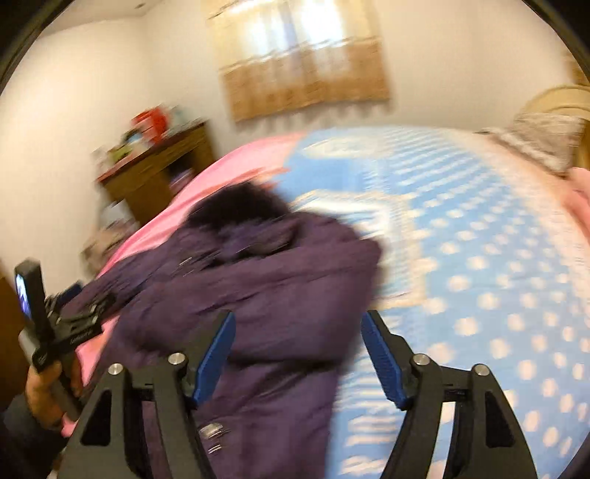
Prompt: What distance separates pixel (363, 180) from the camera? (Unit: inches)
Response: 20 inches

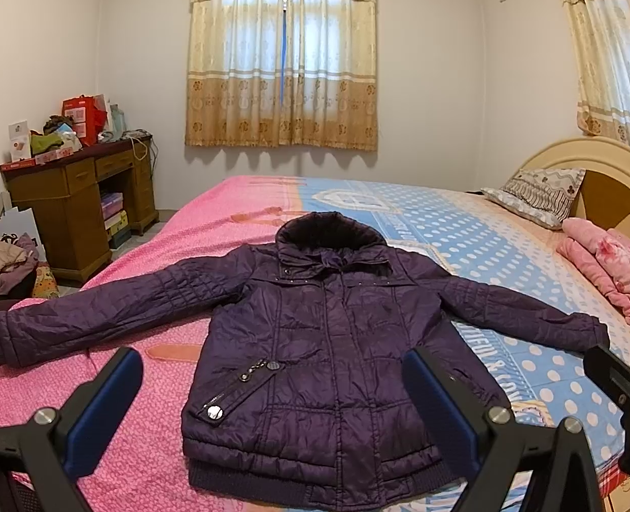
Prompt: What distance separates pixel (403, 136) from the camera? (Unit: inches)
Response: 80 inches

